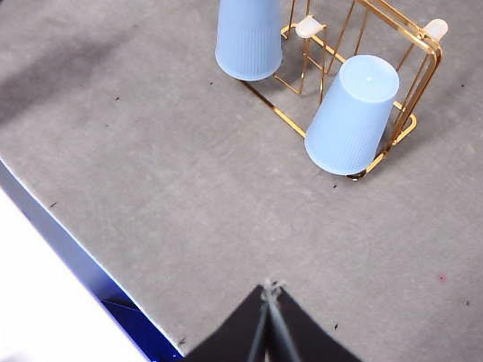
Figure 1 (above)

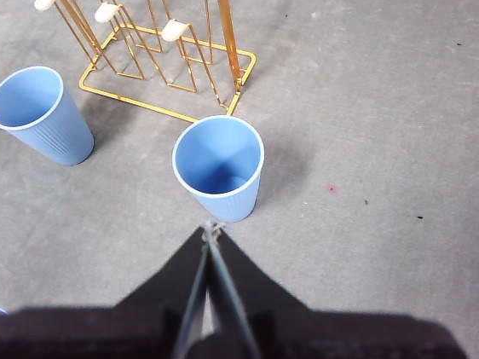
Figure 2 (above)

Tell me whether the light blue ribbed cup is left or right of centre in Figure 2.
left

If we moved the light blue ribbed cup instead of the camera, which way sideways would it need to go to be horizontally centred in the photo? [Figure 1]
left

